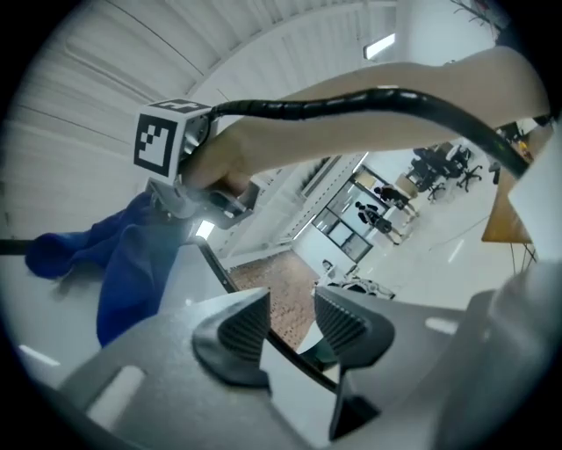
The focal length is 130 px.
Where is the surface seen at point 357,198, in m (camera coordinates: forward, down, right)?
(4.893, -1.080, 2.823)

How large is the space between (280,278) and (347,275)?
108.52 inches

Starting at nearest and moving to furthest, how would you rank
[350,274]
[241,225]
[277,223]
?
[241,225], [277,223], [350,274]

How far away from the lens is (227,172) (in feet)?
0.443

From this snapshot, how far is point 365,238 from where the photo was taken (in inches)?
184.23

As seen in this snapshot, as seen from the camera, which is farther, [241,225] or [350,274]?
[350,274]

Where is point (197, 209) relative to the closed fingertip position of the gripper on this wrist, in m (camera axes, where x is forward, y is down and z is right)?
(0.032, -0.072, -0.117)

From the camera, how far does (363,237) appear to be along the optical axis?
15.481 feet

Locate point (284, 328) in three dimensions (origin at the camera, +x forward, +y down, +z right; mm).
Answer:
(1835, 1680, -53)

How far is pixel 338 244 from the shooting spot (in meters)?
4.980

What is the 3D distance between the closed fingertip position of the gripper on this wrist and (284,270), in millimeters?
3577

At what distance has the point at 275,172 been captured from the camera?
2.087 meters

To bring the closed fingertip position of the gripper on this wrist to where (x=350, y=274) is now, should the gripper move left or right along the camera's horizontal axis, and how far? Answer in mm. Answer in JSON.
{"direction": "right", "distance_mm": 2232}

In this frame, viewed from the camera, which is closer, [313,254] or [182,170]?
[182,170]

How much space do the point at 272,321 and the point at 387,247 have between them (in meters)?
3.671

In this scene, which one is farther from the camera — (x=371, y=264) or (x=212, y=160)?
(x=371, y=264)

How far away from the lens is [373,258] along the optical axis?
3702 mm

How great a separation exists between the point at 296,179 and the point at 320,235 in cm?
287.0

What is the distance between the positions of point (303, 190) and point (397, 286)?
2730 mm

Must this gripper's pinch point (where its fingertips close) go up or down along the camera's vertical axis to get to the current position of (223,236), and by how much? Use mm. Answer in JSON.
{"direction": "down", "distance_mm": 152}

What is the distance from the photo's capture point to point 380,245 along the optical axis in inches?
139.75

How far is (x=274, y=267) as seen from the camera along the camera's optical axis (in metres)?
3.242

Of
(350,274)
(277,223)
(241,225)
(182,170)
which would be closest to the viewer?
(182,170)

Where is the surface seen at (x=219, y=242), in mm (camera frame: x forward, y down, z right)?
(2172, 300, -1184)

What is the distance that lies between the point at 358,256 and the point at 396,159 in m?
4.055

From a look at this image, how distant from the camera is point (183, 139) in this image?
3.48 inches

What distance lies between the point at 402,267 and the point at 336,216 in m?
3.251
